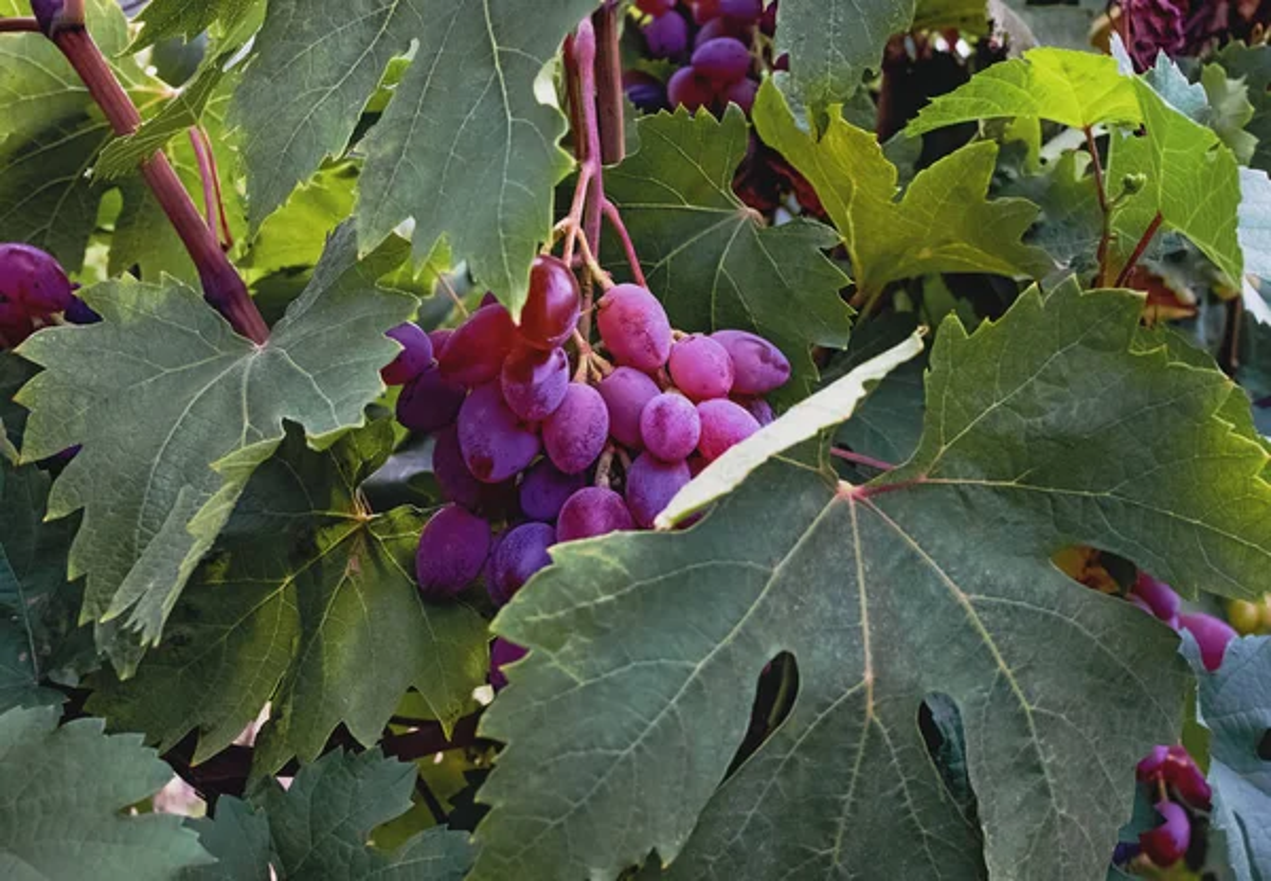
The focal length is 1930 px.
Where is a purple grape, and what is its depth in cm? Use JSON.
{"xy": [494, 437], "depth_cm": 47.3}
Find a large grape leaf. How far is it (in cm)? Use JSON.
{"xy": [189, 416], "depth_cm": 48.8}
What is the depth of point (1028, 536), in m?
0.473
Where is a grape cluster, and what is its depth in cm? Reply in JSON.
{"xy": [564, 426], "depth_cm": 46.9}
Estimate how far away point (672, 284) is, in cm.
54.8
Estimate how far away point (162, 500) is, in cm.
48.2
